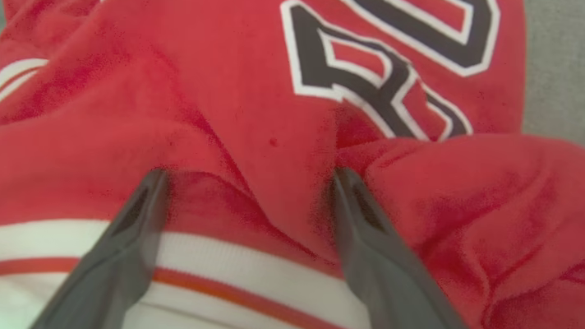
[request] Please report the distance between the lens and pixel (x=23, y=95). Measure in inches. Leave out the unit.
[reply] 4.6
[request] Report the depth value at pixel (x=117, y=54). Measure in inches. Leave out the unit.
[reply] 4.8
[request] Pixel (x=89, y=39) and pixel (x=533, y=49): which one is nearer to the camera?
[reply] pixel (x=89, y=39)
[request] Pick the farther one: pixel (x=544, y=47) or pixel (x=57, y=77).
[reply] pixel (x=544, y=47)
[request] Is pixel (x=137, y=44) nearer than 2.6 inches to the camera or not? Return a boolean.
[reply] False
